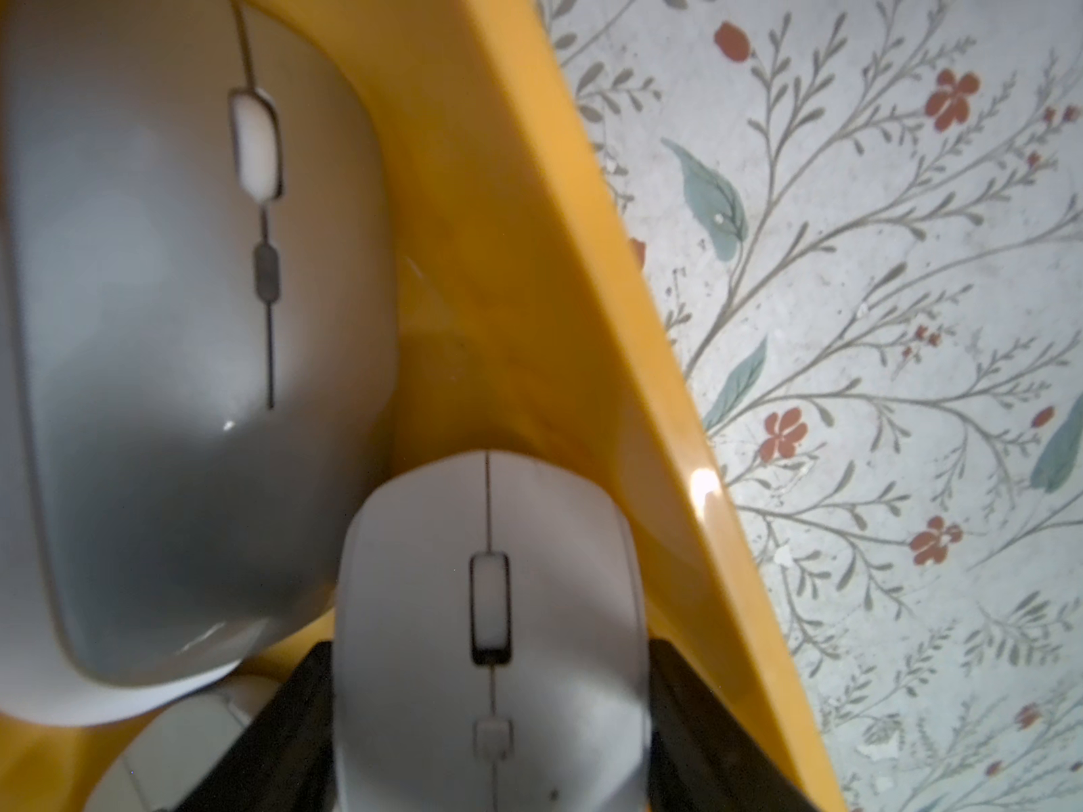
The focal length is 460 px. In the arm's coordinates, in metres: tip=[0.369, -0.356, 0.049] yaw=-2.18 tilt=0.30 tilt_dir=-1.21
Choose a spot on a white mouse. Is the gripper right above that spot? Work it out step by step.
White mouse: at (493, 638)
Where the gripper would land: (485, 664)
Offset right in the picture ≈ -0.002 m
Offset up in the picture ≈ 0.018 m
Picture right, in the arm's axes = (cos(yaw), sin(yaw)) = (cos(-2.18), sin(-2.18)) = (-0.572, -0.820)
Picture up, in the arm's axes = (-sin(yaw), cos(yaw)) = (0.820, -0.572)
Move = offset right * picture right + offset up * picture up = -0.002 * (-0.572, -0.820) + 0.018 * (0.820, -0.572) = (0.016, -0.009) m
Target = tip + move = (0.369, -0.356) + (0.016, -0.009) = (0.385, -0.365) m
Distance to move = sqrt(0.016^2 + (-0.009)^2) = 0.018 m
Lined up (within 0.02 m)? 0.018 < 0.02, so yes
